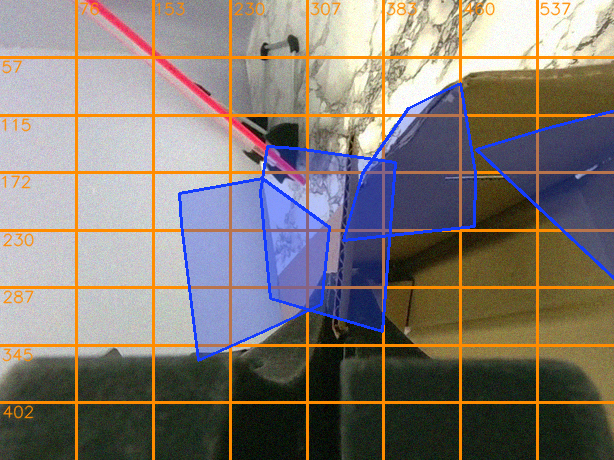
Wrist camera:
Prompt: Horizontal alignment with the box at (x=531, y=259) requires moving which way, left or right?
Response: right

